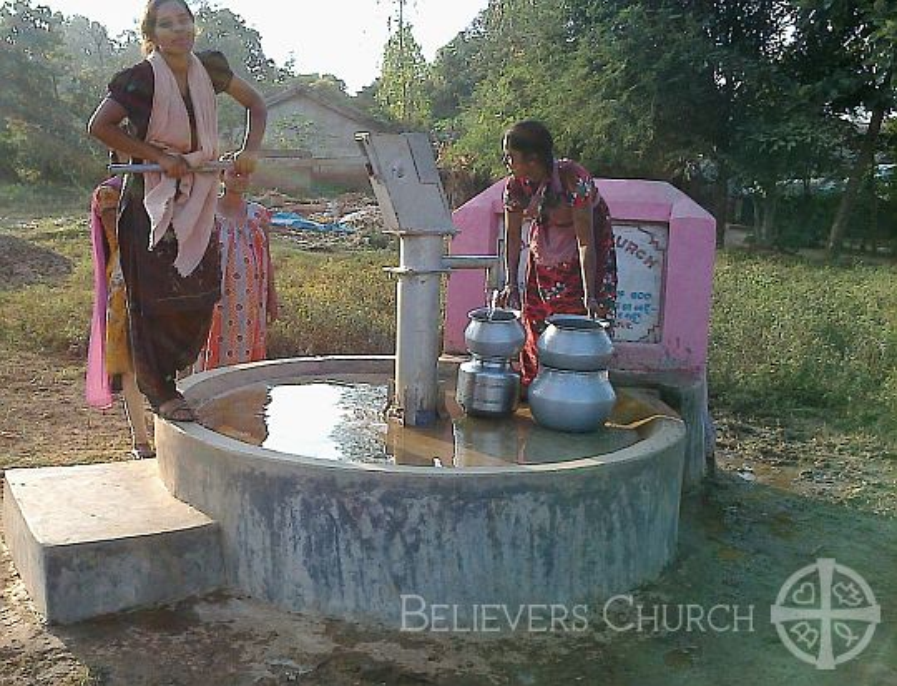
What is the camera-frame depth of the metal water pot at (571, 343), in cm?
374.8
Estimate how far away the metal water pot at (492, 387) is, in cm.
399.6
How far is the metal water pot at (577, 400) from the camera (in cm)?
381.2
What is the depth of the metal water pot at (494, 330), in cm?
391.4
